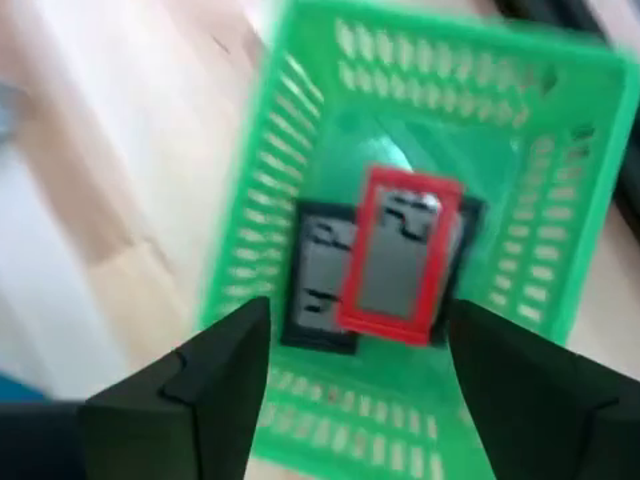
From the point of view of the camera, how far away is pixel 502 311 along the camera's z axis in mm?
164

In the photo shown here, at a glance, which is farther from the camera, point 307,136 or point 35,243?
point 35,243

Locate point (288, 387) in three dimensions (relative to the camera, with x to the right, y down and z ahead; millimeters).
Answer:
(-13, 60, 177)

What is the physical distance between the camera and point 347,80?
18.0cm

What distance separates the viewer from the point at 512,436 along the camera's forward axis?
7.7cm

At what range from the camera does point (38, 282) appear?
8.56 inches

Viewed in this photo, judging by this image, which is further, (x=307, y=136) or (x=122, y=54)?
(x=122, y=54)

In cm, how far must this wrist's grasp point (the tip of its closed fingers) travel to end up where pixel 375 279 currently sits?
5.5

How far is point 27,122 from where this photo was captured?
21.9 cm

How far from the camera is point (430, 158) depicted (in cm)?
18.9

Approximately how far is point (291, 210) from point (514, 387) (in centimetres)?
12.4

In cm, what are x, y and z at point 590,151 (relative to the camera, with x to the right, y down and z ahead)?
(8.5, -2.8, 13.6)

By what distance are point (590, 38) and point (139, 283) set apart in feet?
0.722

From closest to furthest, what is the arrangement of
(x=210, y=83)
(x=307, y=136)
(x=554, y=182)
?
1. (x=554, y=182)
2. (x=307, y=136)
3. (x=210, y=83)

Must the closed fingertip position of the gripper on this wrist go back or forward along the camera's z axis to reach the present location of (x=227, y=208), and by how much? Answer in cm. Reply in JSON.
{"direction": "forward", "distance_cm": 3.3}

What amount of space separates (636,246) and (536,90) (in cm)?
8.5

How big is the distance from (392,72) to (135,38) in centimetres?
13.0

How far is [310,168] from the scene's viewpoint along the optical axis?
0.623 ft

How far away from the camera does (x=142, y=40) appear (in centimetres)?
21.0

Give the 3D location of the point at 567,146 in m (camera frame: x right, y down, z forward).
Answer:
(0.086, -0.033, 0.151)

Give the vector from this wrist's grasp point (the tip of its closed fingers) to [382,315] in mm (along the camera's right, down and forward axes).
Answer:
(13, 9, 54)

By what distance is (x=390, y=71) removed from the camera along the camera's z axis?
0.166 m

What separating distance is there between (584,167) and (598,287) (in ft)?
0.232

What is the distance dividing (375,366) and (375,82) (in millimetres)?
120

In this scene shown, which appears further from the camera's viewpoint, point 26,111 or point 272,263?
point 26,111

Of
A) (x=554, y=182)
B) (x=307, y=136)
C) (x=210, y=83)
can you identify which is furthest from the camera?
(x=210, y=83)

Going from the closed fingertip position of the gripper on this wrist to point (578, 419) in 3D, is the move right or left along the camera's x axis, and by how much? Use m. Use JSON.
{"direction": "right", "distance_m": 0.026}
